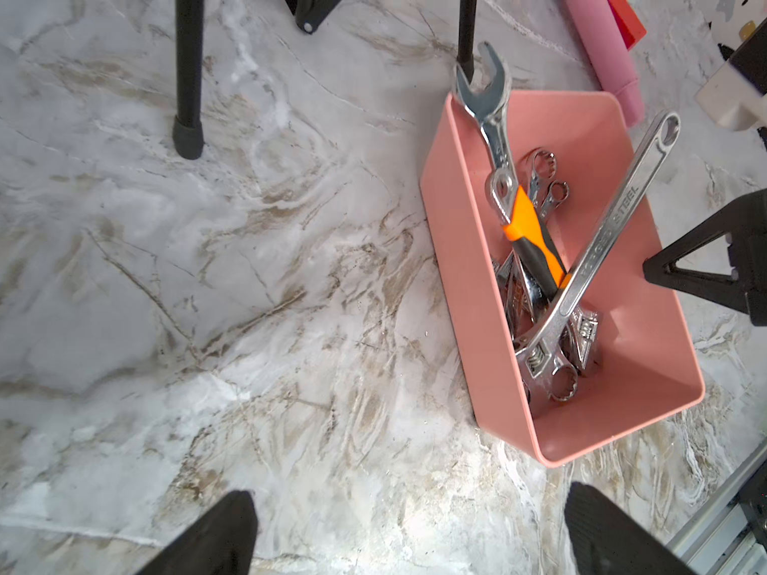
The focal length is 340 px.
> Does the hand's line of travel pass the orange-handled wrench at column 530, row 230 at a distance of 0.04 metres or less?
no
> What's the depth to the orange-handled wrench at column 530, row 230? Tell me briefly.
That's 0.23 metres.
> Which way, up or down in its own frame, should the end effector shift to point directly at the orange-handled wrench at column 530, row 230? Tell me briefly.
You'd move up.
